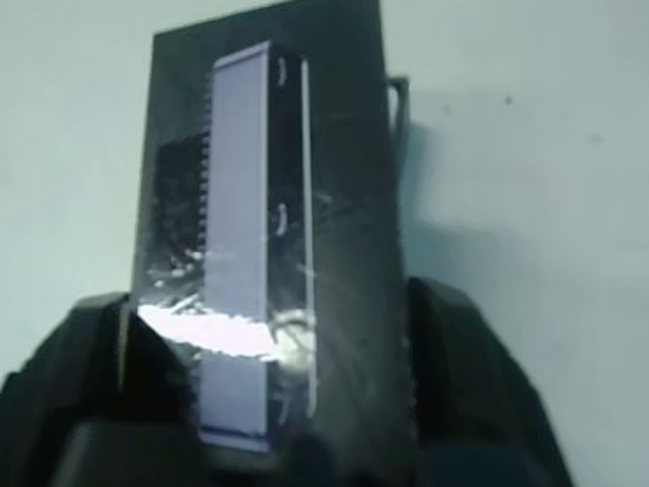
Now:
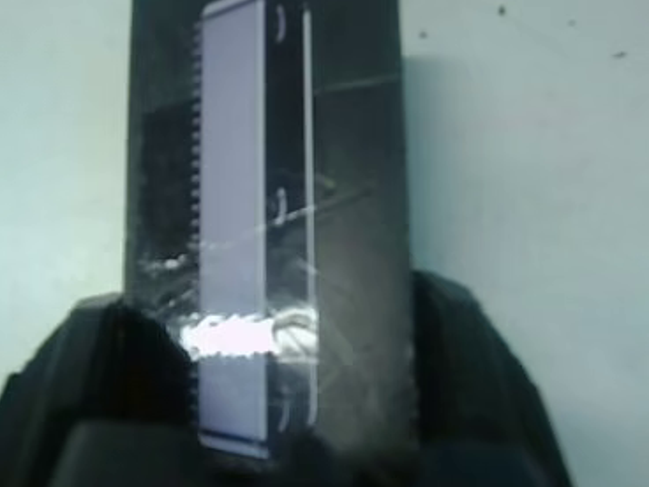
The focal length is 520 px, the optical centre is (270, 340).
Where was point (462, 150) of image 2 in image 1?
[461, 207]
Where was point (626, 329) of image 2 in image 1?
[568, 355]
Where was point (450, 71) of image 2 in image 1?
[464, 153]
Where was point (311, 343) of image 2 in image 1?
moved
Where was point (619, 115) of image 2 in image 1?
[590, 197]
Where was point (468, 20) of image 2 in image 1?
[484, 122]
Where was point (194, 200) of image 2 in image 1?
moved
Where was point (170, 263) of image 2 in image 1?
moved
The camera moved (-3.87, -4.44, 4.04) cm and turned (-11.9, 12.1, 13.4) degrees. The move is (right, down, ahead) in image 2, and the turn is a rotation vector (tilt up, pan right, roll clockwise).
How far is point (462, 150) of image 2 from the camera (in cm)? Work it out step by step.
Match in image 1: (461, 207)
Lens distortion: small
Without the rotation = (461, 207) rotated by (11.9, -12.1, -13.4) degrees = (306, 63)
Disparity in x = 306 - 462 = -156 px
Pixels from centre = 306 - 270 = 36 px
Depth = (focal length * move right - pixels from centre * move ahead) / disparity = (520 * (-3.87) - 36 * 4.04) / (-156) = (-2012.4 - 145.44) / (-156) = -2157.84 / (-156) = 13.8 cm
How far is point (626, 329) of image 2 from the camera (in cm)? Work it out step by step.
Match in image 1: (568, 355)
Lens distortion: small
Without the rotation = (568, 355) rotated by (11.9, -12.1, -13.4) degrees = (426, 197)
Disparity in x = 426 - 626 = -200 px
Pixels from centre = 426 - 270 = 156 px
Depth = (focal length * move right - pixels from centre * move ahead) / disparity = (520 * (-3.87) - 156 * 4.04) / (-200) = (-2012.4 - 630.24) / (-200) = -2642.64 / (-200) = 13.2 cm
